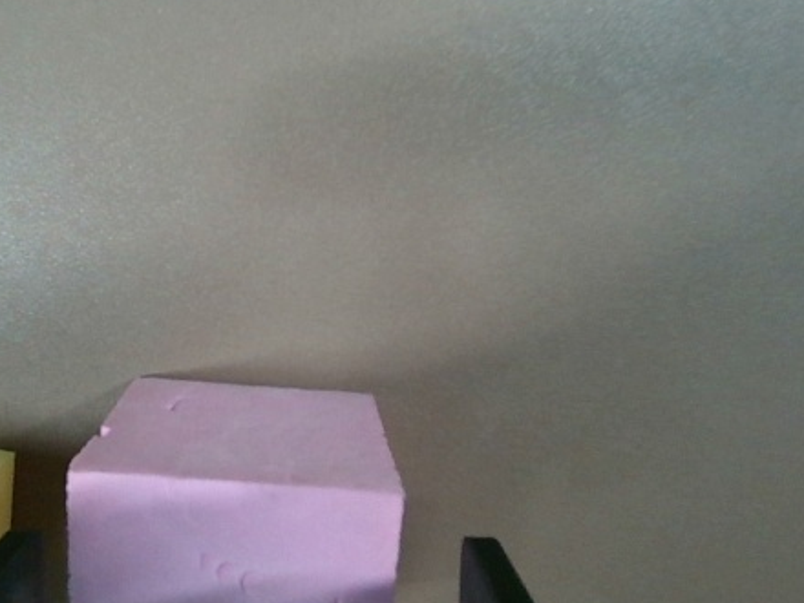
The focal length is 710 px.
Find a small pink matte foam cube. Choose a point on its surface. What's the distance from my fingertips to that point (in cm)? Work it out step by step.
Where the fingertips would meet: pixel (253, 573), depth: about 16.4 cm
Small pink matte foam cube: pixel (238, 508), depth: about 13.3 cm
Ahead = object depth - fingertip depth = 13.3 - 16.4 = -3.1 cm
Right of the fingertips: about -0.1 cm
Down from the fingertips: about -2.4 cm
Total distance = sqrt(ahead^2 + right^2 + down^2) = sqrt((-3.1)^2 + (-0.1)^2 + (-2.4)^2) = 3.9 cm
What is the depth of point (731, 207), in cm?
17.9
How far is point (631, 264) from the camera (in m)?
0.18
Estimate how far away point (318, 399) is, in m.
0.18
